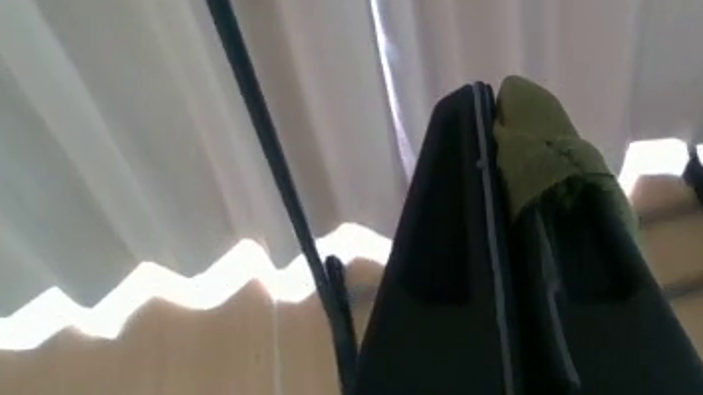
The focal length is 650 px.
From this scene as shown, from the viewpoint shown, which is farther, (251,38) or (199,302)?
(199,302)

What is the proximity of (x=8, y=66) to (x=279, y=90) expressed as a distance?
361 mm

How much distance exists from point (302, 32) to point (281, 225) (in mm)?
392

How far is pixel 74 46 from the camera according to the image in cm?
88.8

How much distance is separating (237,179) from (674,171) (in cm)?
85.5

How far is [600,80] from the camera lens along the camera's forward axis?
104.1 centimetres

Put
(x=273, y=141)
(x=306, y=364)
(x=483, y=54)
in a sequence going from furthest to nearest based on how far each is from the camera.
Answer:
(x=306, y=364) → (x=483, y=54) → (x=273, y=141)

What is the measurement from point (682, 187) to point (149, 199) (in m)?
0.995

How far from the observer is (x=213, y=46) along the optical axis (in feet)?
2.939

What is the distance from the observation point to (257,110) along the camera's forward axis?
767 mm

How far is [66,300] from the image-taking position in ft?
4.313

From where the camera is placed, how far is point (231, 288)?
132.2 cm

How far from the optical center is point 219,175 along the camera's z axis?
1.140 meters

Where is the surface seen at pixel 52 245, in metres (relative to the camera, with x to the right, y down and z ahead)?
(-0.505, 0.076, 1.201)

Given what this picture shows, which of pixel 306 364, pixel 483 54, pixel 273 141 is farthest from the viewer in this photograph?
pixel 306 364

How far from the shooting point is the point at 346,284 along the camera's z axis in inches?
50.06

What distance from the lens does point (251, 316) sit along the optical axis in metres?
1.277

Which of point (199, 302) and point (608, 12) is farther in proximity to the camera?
point (199, 302)

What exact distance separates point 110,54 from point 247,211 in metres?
0.388

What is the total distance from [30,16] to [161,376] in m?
0.669

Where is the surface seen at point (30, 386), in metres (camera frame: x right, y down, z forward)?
(-0.566, 0.332, 1.285)

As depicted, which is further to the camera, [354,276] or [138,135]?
[354,276]

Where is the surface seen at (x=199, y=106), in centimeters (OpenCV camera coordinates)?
(-22.6, -14.1, 101.0)
